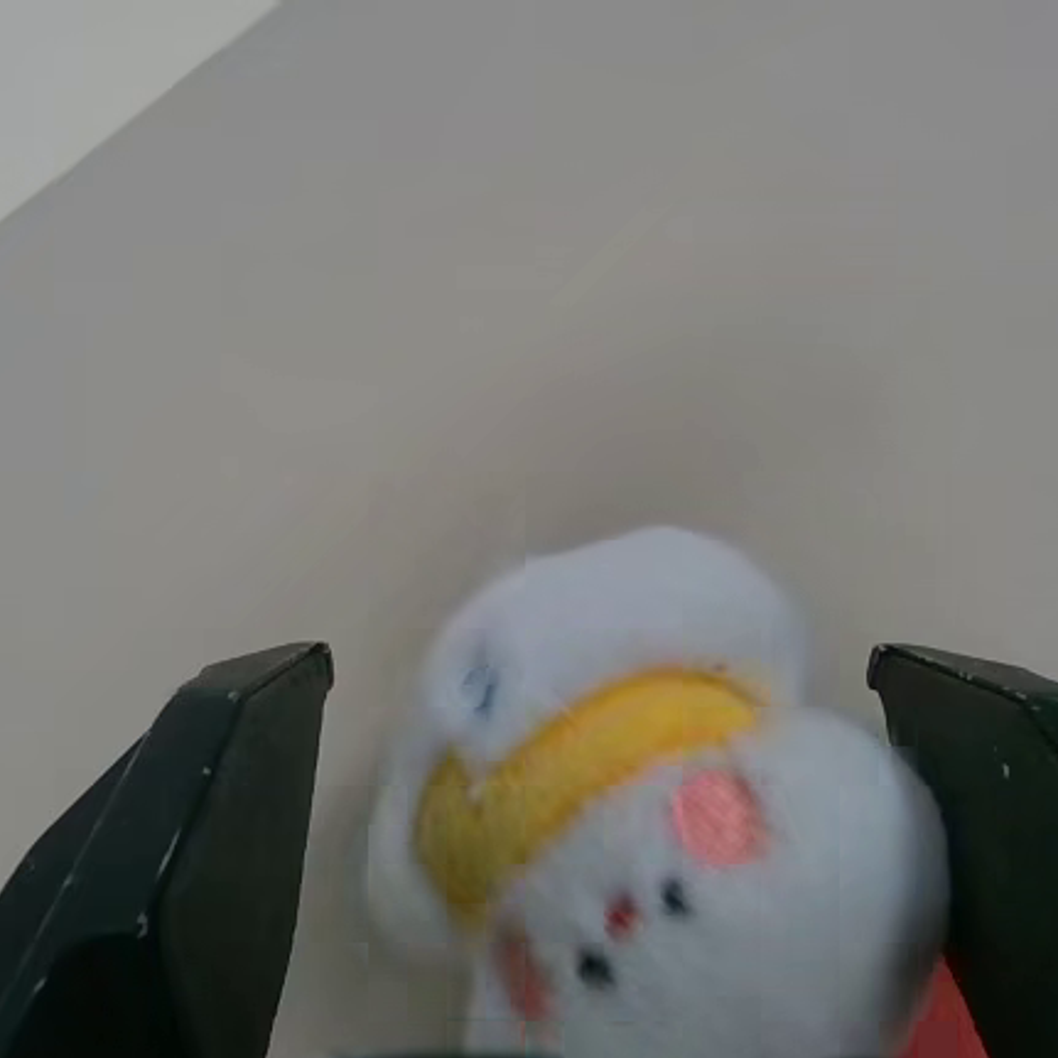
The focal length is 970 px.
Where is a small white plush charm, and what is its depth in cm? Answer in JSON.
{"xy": [637, 786], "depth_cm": 8.6}
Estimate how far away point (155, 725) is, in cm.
7.4
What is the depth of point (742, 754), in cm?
8.6
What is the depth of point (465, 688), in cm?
9.8
